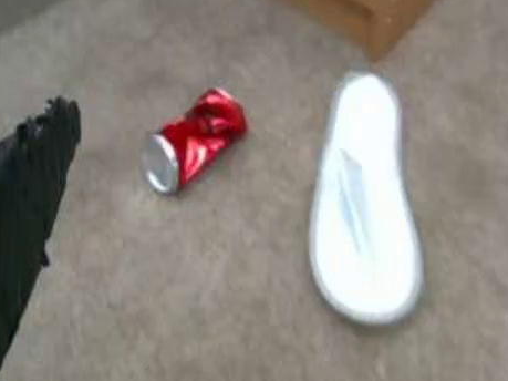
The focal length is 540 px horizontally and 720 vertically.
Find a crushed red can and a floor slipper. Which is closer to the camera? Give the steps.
Crushed red can: pixel (196, 140), depth ≈ 60.0 cm
Floor slipper: pixel (364, 203), depth ≈ 54.0 cm
Depths: 54.0 < 60.0
Closer: floor slipper
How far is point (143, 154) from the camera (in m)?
0.64
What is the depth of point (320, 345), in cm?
48.7
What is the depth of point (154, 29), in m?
0.79
